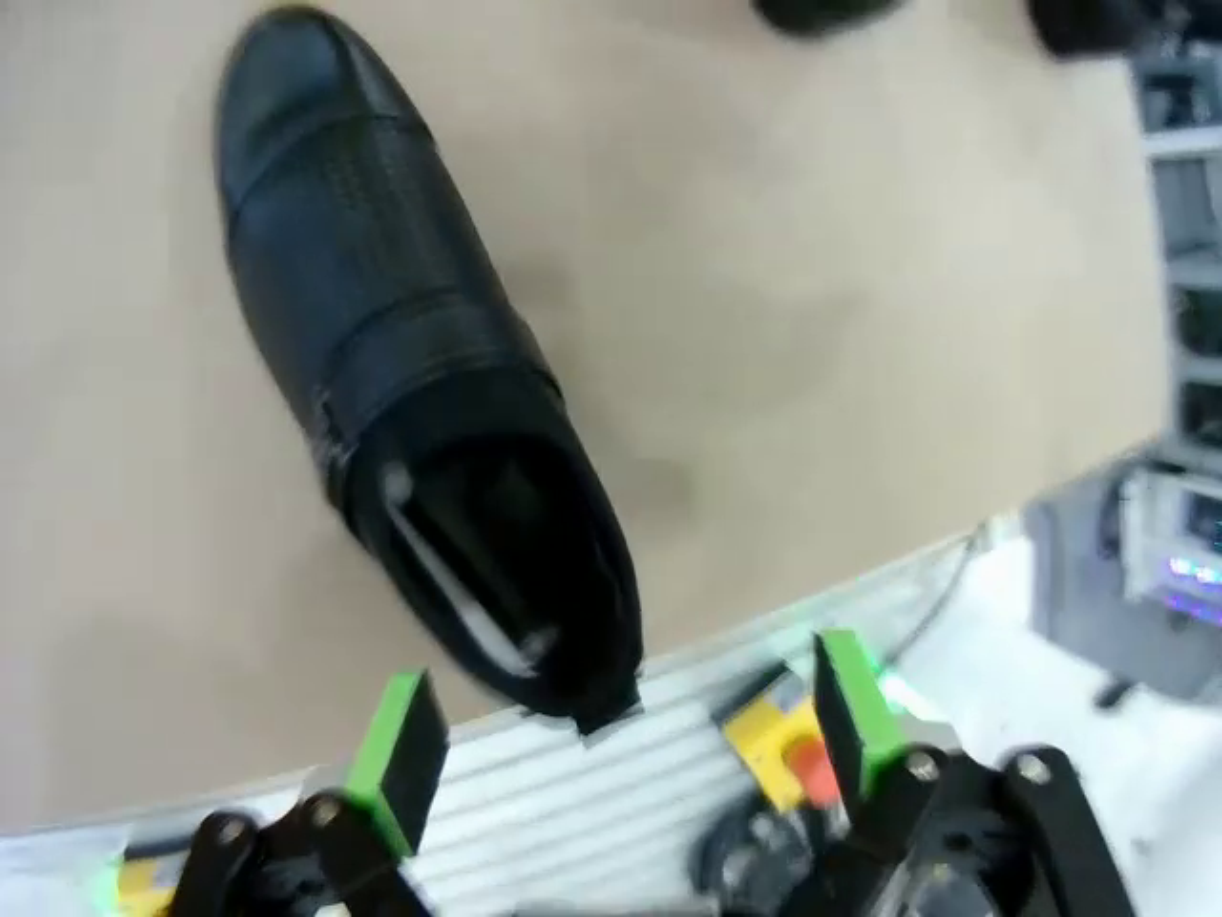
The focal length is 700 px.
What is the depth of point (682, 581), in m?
0.32
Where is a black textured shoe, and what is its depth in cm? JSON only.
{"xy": [422, 392], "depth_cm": 17.5}
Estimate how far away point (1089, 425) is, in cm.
40.8
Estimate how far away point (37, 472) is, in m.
0.21
